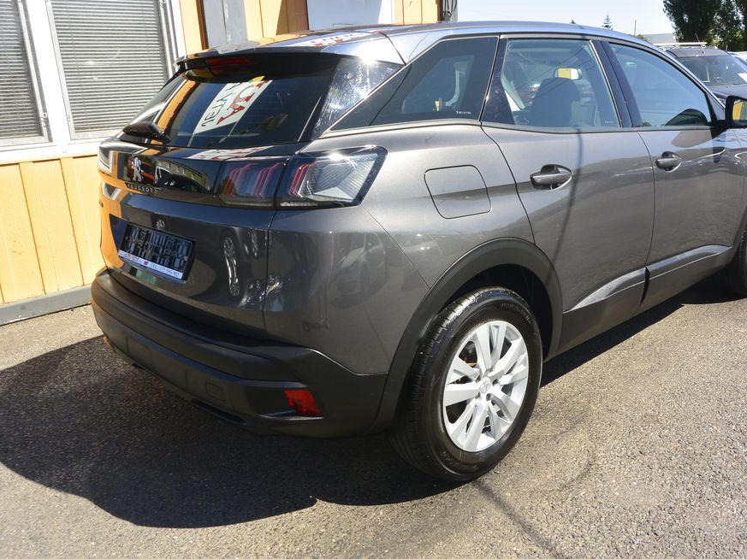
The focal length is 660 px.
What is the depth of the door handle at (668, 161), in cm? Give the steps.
Endpoints: (655, 161), (681, 161)
Physical size ~ 12.2 cm
Size in the image = 681 - 655 = 26 px
Depth = focal length * physical size / size in the image = 660 * 12.2 / 26 = 309.7 cm
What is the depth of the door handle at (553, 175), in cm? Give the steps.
Endpoints: (533, 185), (568, 168)
Physical size ~ 14.6 cm
Size in the image = sqrt((568 - 533)**2 + (185 - 168)**2) = 39 px
Depth = focal length * physical size / size in the image = 660 * 14.6 / 39 = 247.1 cm
